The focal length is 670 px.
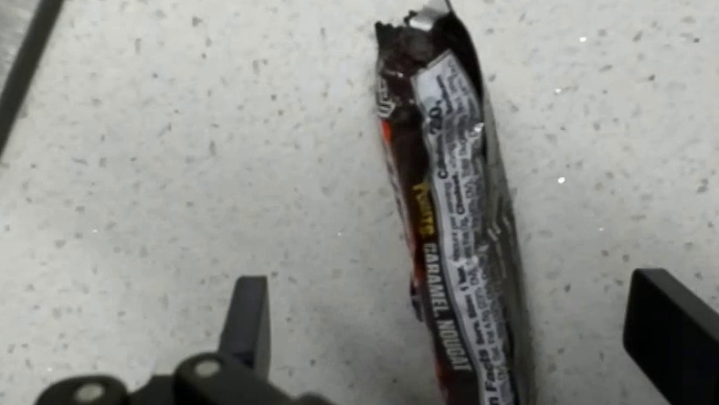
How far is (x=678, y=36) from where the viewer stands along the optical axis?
185 mm

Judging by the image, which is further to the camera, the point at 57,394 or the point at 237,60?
the point at 237,60

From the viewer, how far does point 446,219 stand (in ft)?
0.589

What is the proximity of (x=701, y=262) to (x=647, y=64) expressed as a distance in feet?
0.199

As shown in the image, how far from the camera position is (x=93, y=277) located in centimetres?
21.7

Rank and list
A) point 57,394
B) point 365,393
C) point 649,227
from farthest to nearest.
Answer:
1. point 365,393
2. point 649,227
3. point 57,394

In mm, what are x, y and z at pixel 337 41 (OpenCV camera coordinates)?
(-6, -46, 192)

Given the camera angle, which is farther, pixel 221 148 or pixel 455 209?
pixel 221 148

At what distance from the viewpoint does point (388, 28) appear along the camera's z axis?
178 millimetres

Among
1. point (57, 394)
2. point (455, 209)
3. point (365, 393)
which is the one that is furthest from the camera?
point (365, 393)

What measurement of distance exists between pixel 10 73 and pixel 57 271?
0.214 ft

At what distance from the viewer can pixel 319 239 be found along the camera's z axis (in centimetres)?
20.8

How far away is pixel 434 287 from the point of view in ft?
0.608

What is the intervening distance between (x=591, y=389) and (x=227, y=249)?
124 mm

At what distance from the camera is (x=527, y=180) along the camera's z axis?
7.81 inches

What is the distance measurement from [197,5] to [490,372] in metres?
0.133

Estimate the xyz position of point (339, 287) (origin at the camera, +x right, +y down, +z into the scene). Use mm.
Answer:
(-7, 27, 211)

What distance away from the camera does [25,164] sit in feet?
0.684

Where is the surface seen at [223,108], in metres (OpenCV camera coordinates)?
(-0.041, -0.028, 0.200)

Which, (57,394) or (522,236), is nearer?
(57,394)

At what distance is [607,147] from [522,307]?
2.03 inches

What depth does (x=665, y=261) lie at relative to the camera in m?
0.201

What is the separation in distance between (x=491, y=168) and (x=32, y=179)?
144mm
